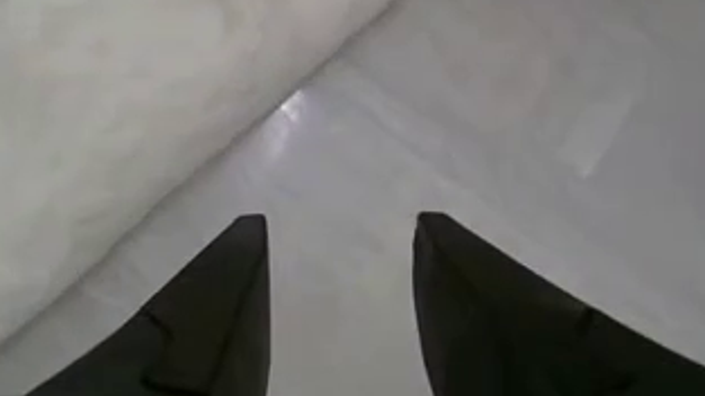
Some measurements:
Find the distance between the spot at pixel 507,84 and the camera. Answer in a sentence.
From where the picture was taken, the spot at pixel 507,84 is about 31.5 cm away.
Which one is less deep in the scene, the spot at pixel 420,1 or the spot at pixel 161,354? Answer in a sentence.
Of the two, the spot at pixel 420,1 and the spot at pixel 161,354, the one nearest the camera is the spot at pixel 161,354.
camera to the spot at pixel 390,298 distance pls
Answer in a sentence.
The spot at pixel 390,298 lies at roughly 29.4 cm from the camera.
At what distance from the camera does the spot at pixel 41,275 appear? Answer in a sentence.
The distance from the camera to the spot at pixel 41,275 is 25.8 cm.
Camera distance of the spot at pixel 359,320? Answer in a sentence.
Relative to the camera, the spot at pixel 359,320 sits at a depth of 29.0 cm.
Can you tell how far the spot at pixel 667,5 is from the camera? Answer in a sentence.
The spot at pixel 667,5 appears at a camera distance of 33.6 cm.
